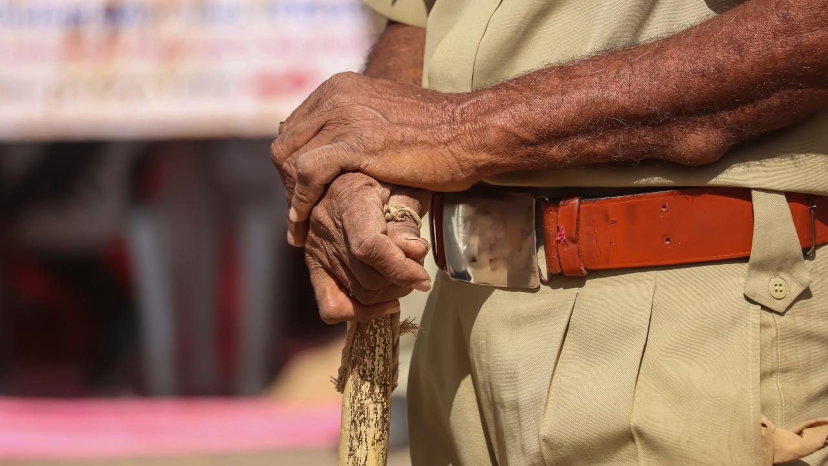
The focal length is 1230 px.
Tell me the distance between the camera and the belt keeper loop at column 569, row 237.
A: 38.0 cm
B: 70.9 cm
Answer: B
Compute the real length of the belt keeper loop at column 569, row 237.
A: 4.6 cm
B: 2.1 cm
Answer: A
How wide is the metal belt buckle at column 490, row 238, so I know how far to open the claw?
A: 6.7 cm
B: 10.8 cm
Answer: A
